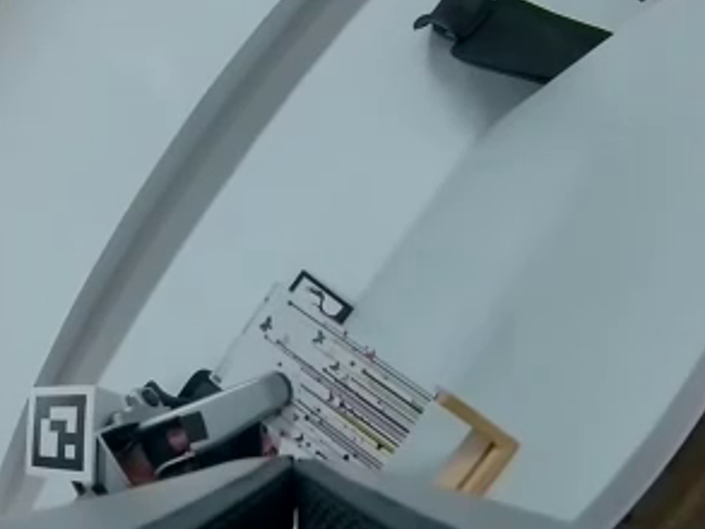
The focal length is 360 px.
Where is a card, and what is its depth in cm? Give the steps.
Pixel: (347, 371)
Opposite edges: (244, 333), (392, 452)
Apparent span = sqrt((392 - 244)**2 + (452 - 333)**2) = 190 px
Physical span ~ 13.5 cm
Depth = focal length * physical span / apparent span = 360 * 13.5 / 190 = 25.6 cm
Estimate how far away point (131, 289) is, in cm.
115.5
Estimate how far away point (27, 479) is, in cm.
126.4
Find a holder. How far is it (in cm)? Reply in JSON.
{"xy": [475, 446], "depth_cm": 20.9}
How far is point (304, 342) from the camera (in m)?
0.255
